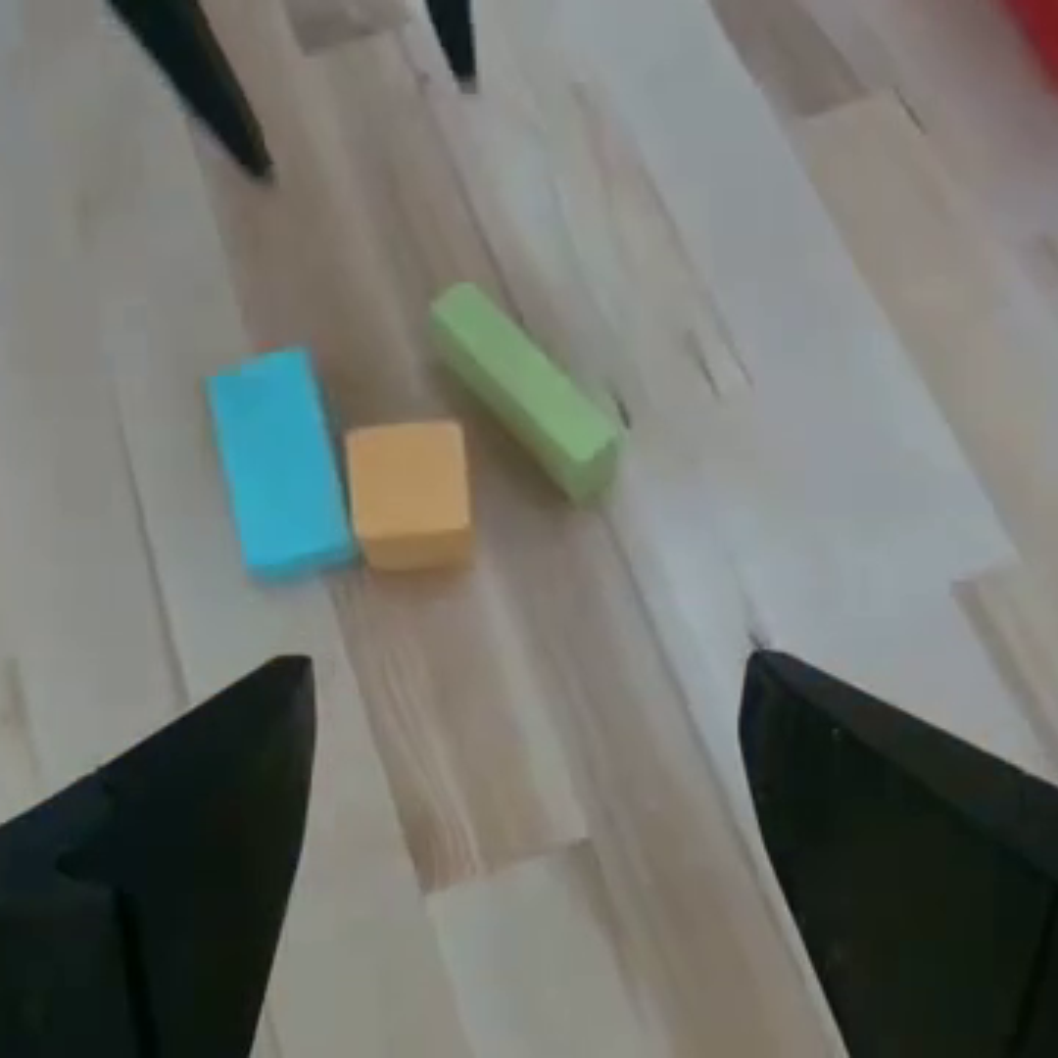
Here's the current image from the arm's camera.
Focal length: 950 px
If I push the light-blue block at 263,398 from its left side, will it move away from the centre or toward the centre of the photo? -> toward the centre
Would you be wrong to say the light-blue block at 263,398 is in neither the centre nor the left of the picture? -> yes
